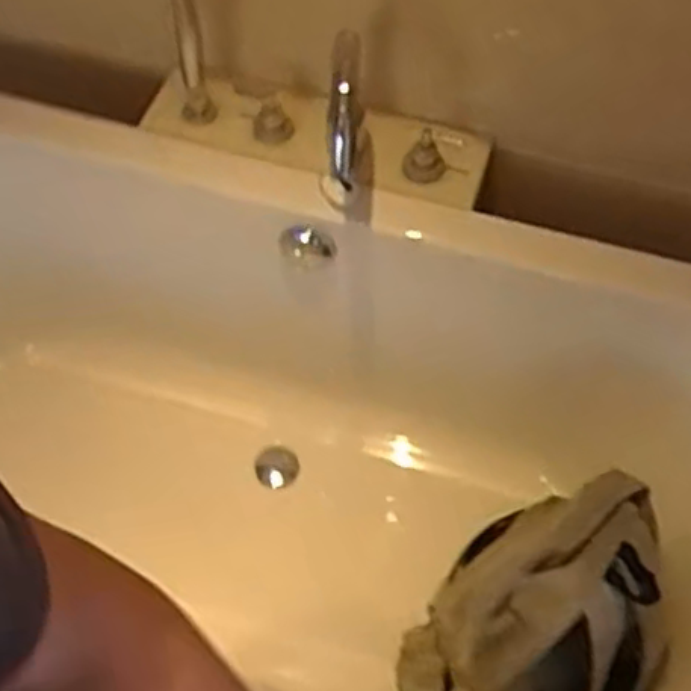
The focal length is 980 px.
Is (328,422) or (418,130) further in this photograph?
(328,422)

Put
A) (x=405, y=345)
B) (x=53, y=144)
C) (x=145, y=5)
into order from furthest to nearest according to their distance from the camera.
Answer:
(x=145, y=5), (x=405, y=345), (x=53, y=144)

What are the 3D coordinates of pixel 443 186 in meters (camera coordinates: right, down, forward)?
(0.126, -0.203, 1.240)

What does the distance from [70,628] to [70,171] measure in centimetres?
86.7

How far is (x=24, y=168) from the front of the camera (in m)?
1.200

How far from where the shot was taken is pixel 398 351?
4.344 feet

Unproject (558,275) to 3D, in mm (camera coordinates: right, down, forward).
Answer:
(260, -85, 1185)

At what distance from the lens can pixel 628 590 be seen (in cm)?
103.2

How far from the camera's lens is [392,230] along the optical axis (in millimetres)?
1210

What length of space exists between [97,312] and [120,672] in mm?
950

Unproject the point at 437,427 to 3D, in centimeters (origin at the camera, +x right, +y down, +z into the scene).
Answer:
(12.9, 11.4, 137.4)

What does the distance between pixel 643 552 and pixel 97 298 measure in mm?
773

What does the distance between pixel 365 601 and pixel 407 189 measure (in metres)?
0.574

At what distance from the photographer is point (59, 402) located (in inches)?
54.79

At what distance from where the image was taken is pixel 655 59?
4.292 ft

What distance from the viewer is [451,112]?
1.422 m

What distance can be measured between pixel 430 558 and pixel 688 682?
0.380 metres

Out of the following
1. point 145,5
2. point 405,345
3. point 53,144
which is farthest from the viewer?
point 145,5

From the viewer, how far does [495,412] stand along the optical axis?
4.383 feet

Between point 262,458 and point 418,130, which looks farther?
point 262,458

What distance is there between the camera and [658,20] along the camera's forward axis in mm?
1247

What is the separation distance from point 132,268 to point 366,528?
0.492 meters
